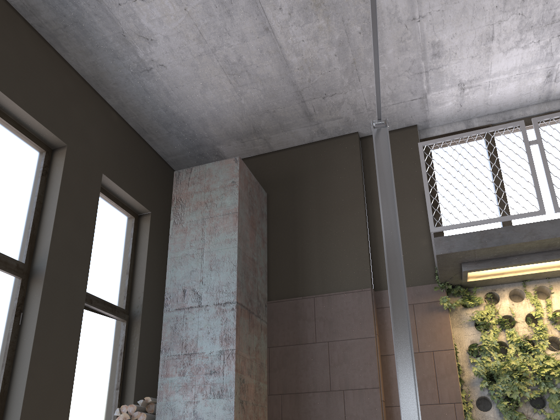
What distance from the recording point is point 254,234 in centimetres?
531

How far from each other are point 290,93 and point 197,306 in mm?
2465

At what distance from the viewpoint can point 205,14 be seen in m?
4.53

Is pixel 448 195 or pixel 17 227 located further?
pixel 448 195

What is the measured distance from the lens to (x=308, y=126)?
5.84 m

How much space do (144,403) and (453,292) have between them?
323cm

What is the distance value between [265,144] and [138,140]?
1517 millimetres

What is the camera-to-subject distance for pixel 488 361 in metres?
4.45

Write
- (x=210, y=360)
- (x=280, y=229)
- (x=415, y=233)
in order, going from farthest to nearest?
1. (x=280, y=229)
2. (x=415, y=233)
3. (x=210, y=360)

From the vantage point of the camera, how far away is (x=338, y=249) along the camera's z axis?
5.30 metres

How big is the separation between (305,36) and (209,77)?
1.06 meters

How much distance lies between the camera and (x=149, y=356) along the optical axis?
5142mm

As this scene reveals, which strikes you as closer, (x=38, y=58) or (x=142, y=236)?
(x=38, y=58)

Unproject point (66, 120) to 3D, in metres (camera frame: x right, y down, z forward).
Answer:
(-2.02, -0.83, 4.75)

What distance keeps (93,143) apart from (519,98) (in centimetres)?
455

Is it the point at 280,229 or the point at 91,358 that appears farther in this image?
the point at 280,229

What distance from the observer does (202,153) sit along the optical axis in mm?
6270

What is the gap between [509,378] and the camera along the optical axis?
4.27 m

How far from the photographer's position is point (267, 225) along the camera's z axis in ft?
18.9

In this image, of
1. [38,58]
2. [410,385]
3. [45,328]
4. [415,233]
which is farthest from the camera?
[415,233]

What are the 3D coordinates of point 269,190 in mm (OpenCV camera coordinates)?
(-124, -226, 5974)

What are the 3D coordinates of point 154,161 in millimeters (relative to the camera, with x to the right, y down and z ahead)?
(-1552, -591, 6118)

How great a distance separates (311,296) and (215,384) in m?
1.46
